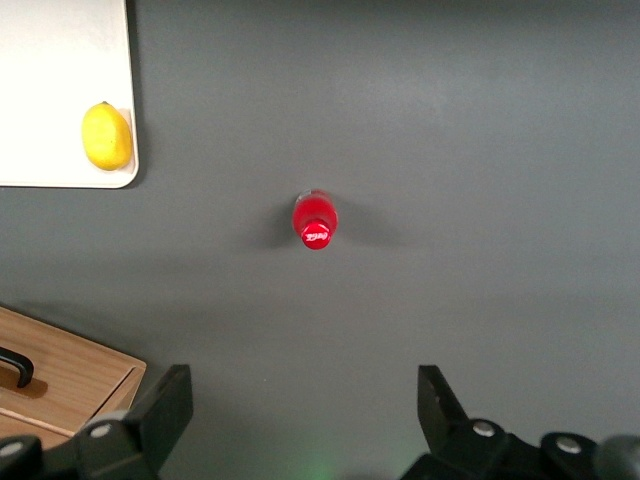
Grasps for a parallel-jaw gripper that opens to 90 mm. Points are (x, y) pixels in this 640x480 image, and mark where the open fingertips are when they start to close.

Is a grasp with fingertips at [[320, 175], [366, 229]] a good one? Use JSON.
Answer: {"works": false, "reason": "misses"}

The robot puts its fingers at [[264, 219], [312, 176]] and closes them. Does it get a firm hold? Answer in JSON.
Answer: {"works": false, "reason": "misses"}

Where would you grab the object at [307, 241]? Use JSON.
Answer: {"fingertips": [[290, 246], [337, 204]]}

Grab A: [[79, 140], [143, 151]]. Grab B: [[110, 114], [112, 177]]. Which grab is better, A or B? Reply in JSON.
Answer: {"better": "A", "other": "finger_hits_object"}

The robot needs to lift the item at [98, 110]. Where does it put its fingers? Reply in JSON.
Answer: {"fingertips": [[81, 144], [143, 144]]}

